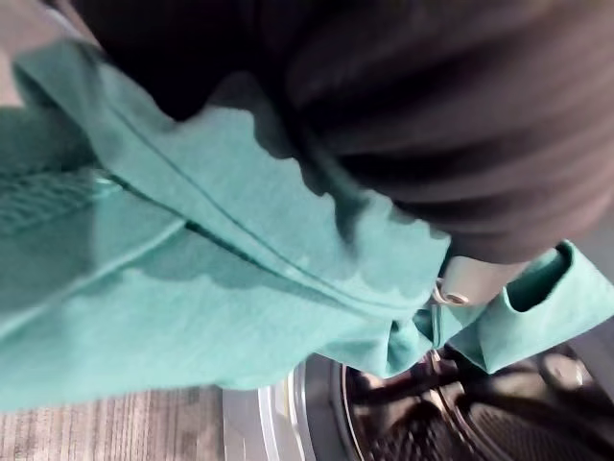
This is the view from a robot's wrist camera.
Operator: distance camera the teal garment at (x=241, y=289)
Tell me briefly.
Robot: Close to 0.074 m.
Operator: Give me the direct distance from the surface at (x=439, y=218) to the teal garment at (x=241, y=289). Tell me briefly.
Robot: 0.058 m
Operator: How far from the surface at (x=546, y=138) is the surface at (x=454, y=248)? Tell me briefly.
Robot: 0.038 m or so.
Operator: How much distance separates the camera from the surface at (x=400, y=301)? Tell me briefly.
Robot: Estimated at 0.090 m.
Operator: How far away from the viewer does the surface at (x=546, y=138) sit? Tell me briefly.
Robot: Close to 0.061 m.
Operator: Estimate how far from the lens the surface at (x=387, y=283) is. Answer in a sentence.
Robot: It's about 0.086 m away.
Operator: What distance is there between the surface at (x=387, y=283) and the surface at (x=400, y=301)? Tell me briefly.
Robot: Straight line: 0.009 m.
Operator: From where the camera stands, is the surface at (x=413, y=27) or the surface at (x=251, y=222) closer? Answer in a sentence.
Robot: The surface at (x=413, y=27) is the nearer one.
